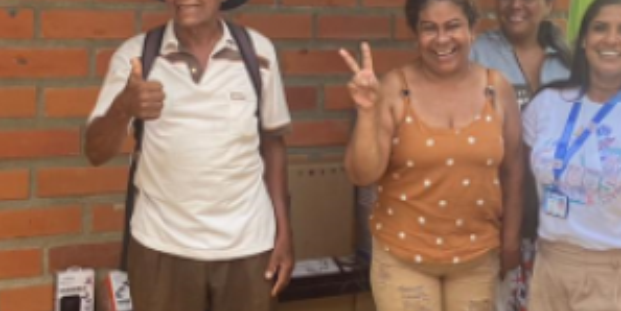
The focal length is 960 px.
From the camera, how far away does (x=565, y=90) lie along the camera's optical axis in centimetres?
288

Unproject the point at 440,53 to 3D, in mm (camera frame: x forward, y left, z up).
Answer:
(2870, -390, 308)

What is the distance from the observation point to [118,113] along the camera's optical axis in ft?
8.77

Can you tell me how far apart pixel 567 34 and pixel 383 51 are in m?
0.93

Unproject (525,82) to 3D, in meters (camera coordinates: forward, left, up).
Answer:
(3.25, -0.73, 0.25)

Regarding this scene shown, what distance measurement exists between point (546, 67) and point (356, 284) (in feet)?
3.37

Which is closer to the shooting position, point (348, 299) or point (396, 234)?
point (396, 234)

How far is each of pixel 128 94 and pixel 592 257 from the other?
1373 mm

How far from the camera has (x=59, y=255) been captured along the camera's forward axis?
3.34m

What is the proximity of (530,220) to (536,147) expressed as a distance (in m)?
0.44

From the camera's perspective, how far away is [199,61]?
2.80 m

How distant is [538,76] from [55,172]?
1.69 meters

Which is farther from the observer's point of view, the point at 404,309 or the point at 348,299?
the point at 348,299

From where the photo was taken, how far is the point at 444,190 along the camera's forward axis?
9.35ft

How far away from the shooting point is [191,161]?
2.74 metres

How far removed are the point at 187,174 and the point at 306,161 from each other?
99 centimetres

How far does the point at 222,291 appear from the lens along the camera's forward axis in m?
2.84

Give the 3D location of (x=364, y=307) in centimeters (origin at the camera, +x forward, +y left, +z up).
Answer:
(352, -20, -56)

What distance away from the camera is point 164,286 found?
280cm

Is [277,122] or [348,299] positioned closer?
[277,122]

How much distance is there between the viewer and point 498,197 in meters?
2.93
